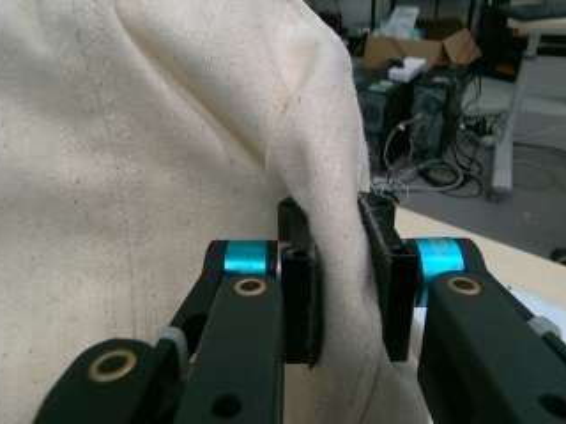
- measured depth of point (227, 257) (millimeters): 85
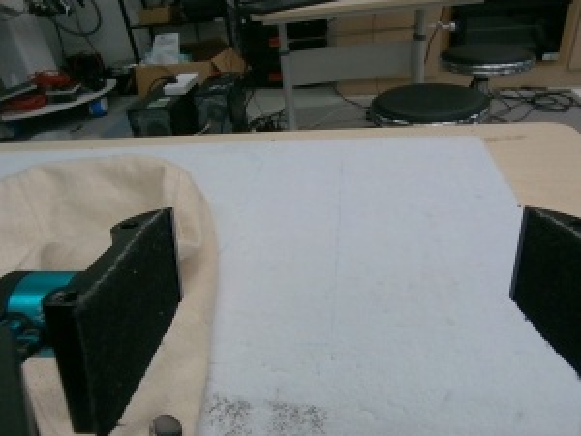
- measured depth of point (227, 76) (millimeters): 1931
